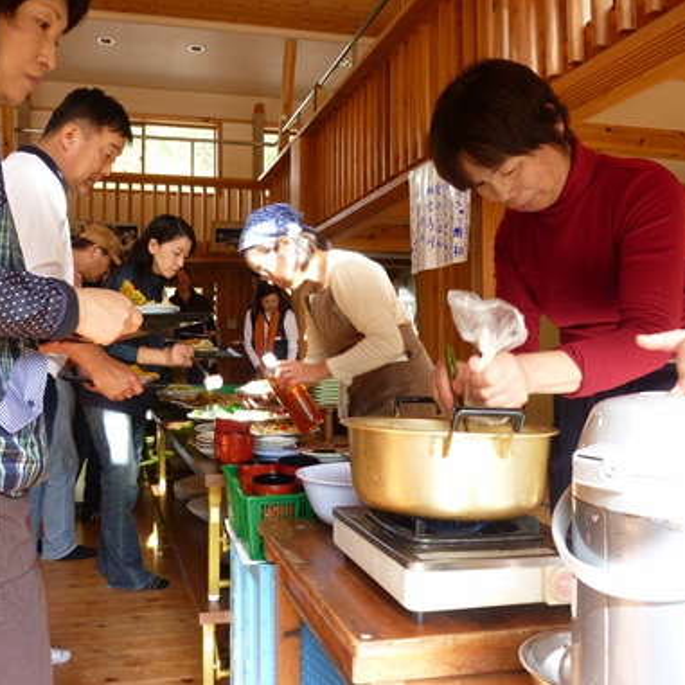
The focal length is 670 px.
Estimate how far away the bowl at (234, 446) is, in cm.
192.2
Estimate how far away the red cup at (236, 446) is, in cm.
192.2
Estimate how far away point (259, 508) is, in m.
1.526
